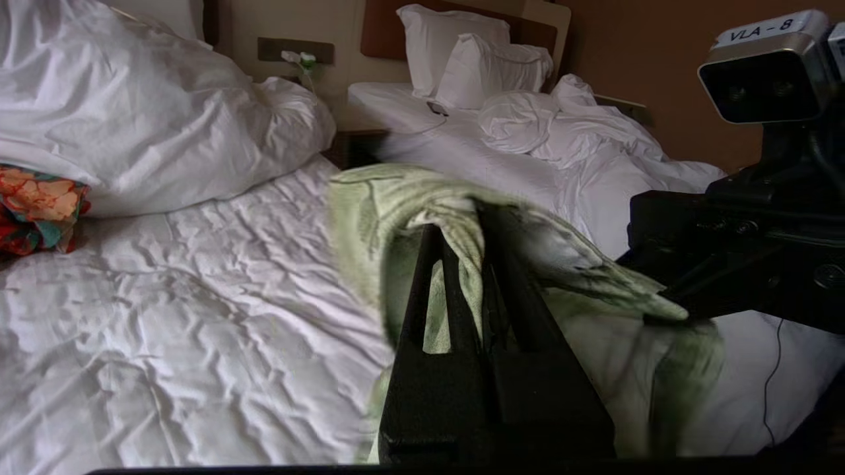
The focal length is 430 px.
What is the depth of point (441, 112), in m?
1.87
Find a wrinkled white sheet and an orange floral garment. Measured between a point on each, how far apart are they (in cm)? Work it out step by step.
Wrinkled white sheet: at (166, 316), depth ≈ 63.4 cm
Orange floral garment: at (36, 208), depth ≈ 66.9 cm
Offset across the image ≈ 28.0 cm
Depth offset = 66.9 - 63.4 = 3.5 cm
Distance = √(offset across the image² + depth offset²) = √(28.0² + 3.5²) = 28.2 cm
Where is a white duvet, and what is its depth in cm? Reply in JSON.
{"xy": [133, 112], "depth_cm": 78.4}
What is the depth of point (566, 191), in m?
1.34
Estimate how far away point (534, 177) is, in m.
1.46
